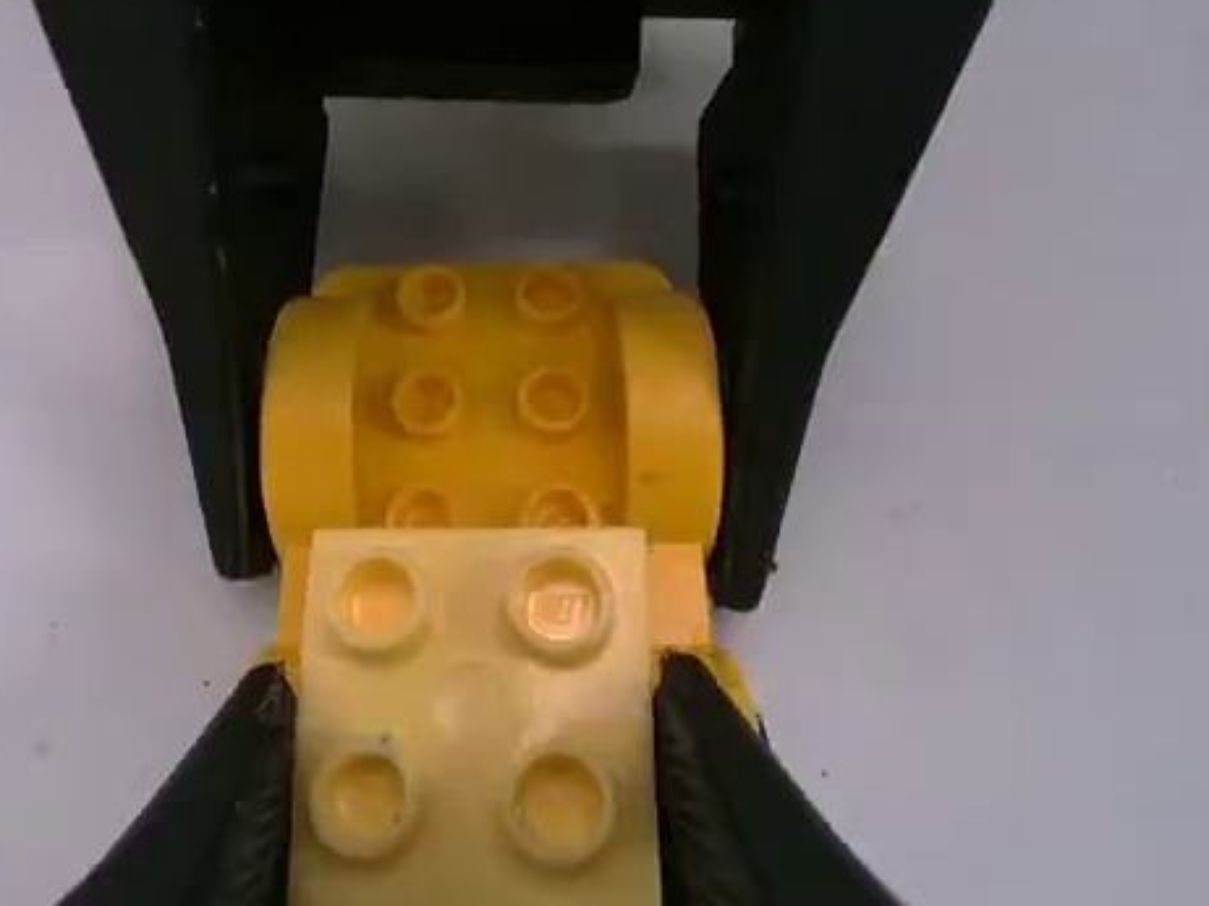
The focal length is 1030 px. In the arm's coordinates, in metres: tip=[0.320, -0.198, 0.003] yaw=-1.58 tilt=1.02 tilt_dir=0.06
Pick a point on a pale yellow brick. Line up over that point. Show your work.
Pale yellow brick: pixel (472, 747)
Where the gripper would land: (472, 721)
Error right in the picture ≈ 0.001 m
Error up in the picture ≈ -0.004 m
Picture right, in the arm's axes = (cos(yaw), sin(yaw)) = (cos(-1.58), sin(-1.58)) = (-0.009, -1.000)
Picture up, in the arm's axes = (-sin(yaw), cos(yaw)) = (1.000, -0.009)
Move = error right × picture right + error up × picture up = 0.001 × (-0.009, -1.000) + (-0.004) × (1.000, -0.009) = (-0.004, -0.001) m
New position = tip + move = (0.320, -0.198) + (-0.004, -0.001) = (0.316, -0.199) m
Distance to move = √((-0.004)² + (-0.001)²) = 0.004 m
Lined up before moving (within 0.02 m)? 0.004 < 0.02, so yes
